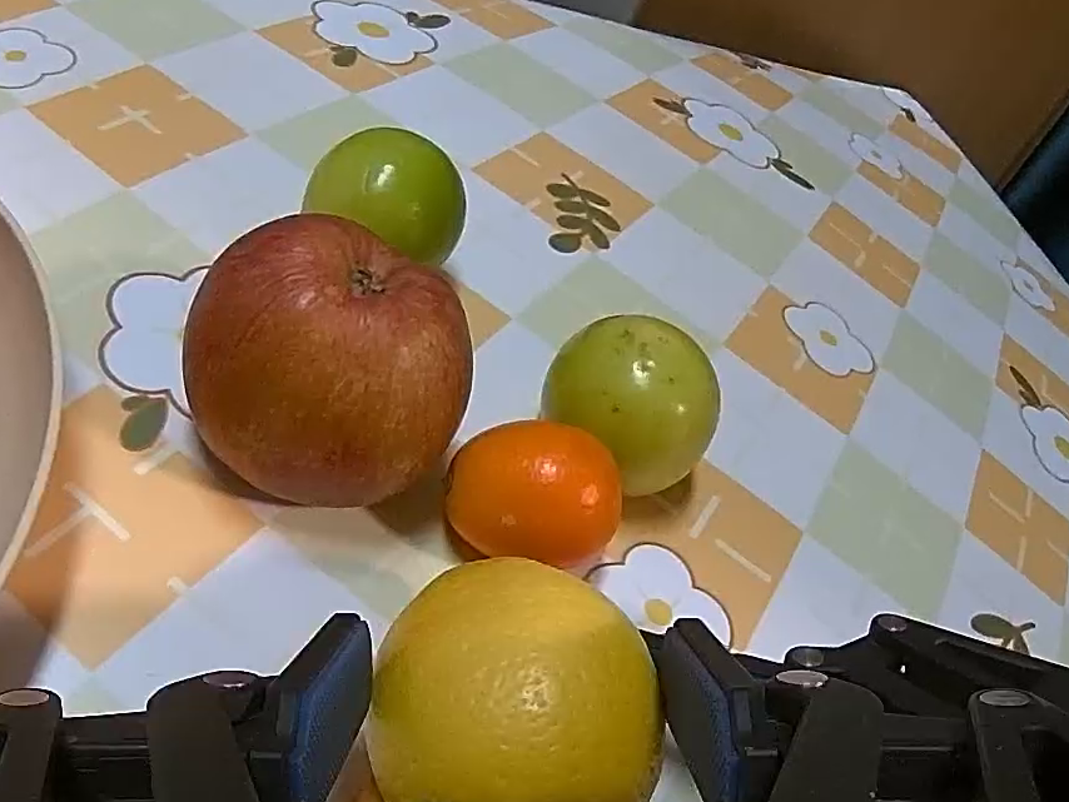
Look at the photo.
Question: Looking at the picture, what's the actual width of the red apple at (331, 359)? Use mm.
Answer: 63mm

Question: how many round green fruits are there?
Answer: There are two round green fruits.

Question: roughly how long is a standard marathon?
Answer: A marathon is about 42.2 km long.

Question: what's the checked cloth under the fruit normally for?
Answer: It's for covering and protecting a table.

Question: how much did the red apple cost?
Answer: Can't tell from a photo.

